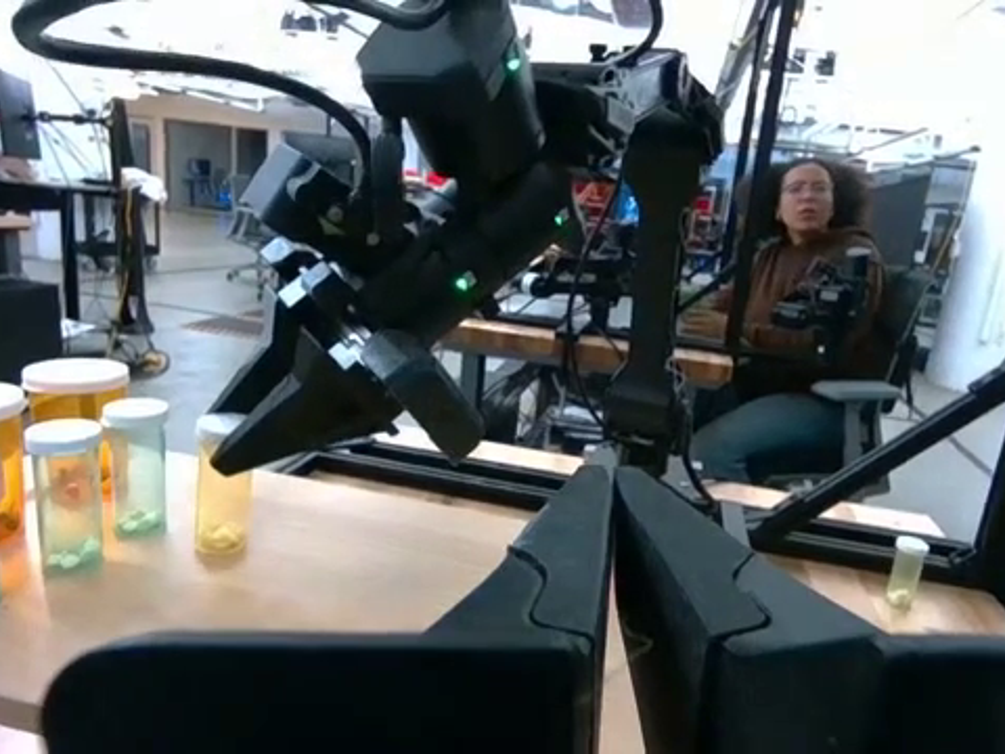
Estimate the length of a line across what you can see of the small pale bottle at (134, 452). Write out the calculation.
Physical span ≈ 6.7 cm
Opposite edges: (134, 398), (134, 537)
Apparent span = 537 − 398 = 139 px
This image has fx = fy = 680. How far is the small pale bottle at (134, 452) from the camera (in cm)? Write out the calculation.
Distance = focal length × physical span ÷ apparent span = 680 × 6.7 ÷ 139 = 32.8 cm
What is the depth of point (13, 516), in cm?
30.0
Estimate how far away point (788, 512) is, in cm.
69.1
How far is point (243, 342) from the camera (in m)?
4.375
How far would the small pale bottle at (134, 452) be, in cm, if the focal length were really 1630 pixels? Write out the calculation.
Distance = focal length × physical span ÷ apparent span = 1630 × 6.7 ÷ 139 = 78.6 cm
